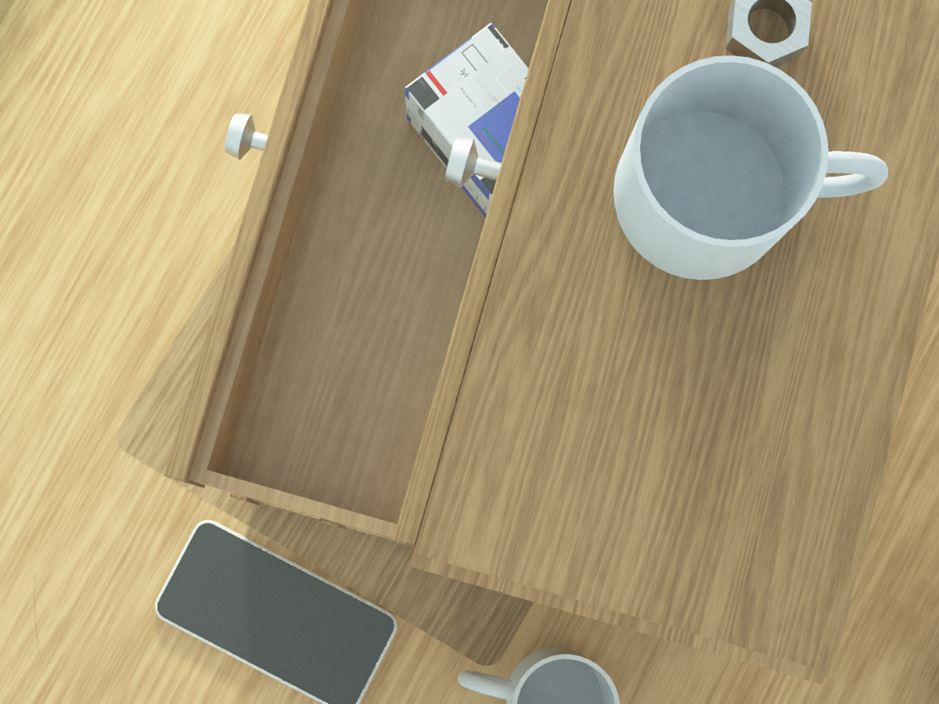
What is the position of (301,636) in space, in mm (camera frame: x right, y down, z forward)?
(-117, 199, 1204)

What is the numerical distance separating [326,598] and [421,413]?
22.8 cm

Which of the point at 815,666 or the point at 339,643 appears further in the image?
the point at 339,643

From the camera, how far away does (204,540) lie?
47.68 inches

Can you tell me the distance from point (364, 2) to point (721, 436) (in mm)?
384

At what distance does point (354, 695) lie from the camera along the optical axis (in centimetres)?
119.9

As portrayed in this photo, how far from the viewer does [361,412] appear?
1038 mm

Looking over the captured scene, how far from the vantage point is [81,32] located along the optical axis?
1.26 metres

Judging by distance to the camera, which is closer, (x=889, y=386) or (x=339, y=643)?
(x=889, y=386)

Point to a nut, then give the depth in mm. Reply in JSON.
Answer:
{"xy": [761, 49], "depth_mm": 862}

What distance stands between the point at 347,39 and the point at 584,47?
0.21m

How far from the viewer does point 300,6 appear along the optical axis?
4.162ft

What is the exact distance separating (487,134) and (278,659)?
42.7cm

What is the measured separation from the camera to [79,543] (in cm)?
121.8

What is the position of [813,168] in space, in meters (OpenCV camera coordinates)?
(0.160, -0.085, 0.799)

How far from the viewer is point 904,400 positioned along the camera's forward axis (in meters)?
1.24

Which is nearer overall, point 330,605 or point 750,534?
point 750,534

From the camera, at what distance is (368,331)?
1.04 metres
